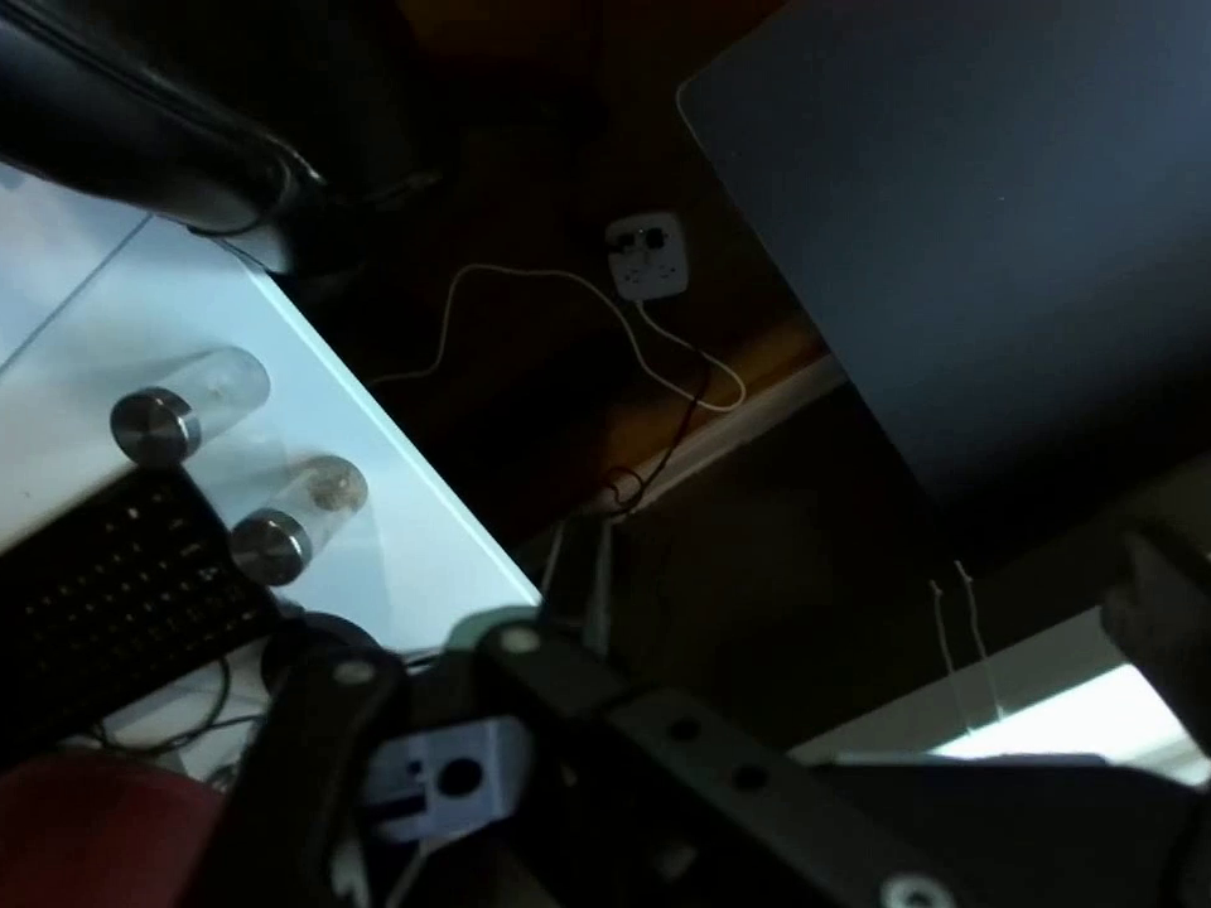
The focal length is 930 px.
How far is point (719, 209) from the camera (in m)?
1.218
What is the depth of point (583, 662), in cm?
11.2
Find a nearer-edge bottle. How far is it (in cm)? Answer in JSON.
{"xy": [317, 494], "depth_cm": 56.1}
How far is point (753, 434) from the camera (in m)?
1.230
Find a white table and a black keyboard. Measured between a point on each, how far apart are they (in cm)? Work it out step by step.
White table: pixel (420, 505), depth ≈ 60.4 cm
Black keyboard: pixel (116, 605), depth ≈ 64.6 cm
Gap in the image plane ≈ 23.5 cm
Depth gap = 64.6 - 60.4 = 4.2 cm
Total distance = sqrt(gap in the image plane^2 + depth gap^2) = sqrt(23.5^2 + 4.2^2) = 23.9 cm
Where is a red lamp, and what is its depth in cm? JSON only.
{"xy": [73, 831], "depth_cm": 42.0}
